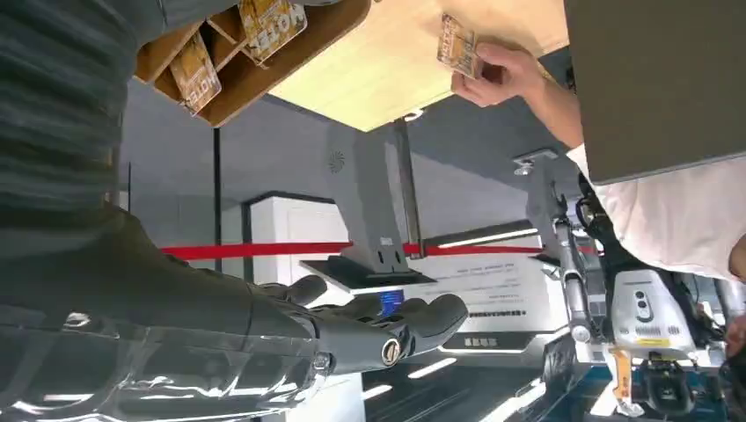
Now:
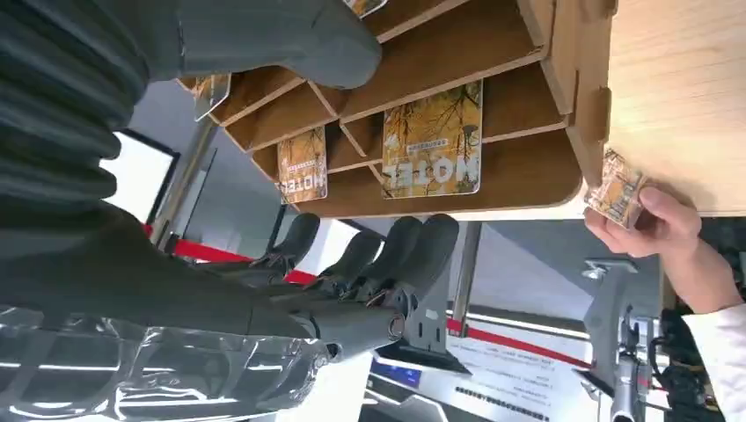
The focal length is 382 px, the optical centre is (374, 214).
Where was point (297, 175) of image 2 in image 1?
[195, 85]
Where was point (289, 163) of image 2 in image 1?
[186, 80]
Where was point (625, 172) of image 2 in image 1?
[460, 32]
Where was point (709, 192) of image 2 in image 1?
[529, 34]
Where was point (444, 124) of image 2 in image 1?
out of view
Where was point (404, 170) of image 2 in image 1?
[262, 37]
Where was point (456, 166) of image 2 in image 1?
[290, 16]
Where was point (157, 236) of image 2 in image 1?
hidden
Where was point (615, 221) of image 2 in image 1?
[466, 75]
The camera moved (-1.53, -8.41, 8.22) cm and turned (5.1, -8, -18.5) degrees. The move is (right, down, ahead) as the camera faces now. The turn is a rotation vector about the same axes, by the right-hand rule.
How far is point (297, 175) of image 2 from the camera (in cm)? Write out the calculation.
In image 1: (195, 85)
Lens distortion: small
Without the rotation = (195, 85) rotated by (-5.1, 8, 18.5) degrees = (300, 88)
Shift in y = 88 - 175 = -87 px
Pixels from centre = 88 - 214 = -126 px
Depth = (focal length · move down - pixels from centre · move ahead) / shift = (382 · (-8.41) - (-126) · 8.22) / (-87) = (-3212.62 - (-1035.72)) / (-87) = -2176.9 / (-87) = 25.0 cm
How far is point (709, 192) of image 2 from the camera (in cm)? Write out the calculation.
In image 1: (529, 34)
Lens distortion: small
Without the rotation = (529, 34) rotated by (-5.1, 8, 18.5) degrees = (636, 130)
Shift in x = 636 - 709 = -73 px
Pixels from centre = 636 - 374 = 262 px
Depth = (focal length · move right - pixels from centre · move ahead) / shift = (382 · (-1.53) - 262 · 8.22) / (-73) = (-584.46 - 2153.64) / (-73) = -2738.1 / (-73) = 37.5 cm
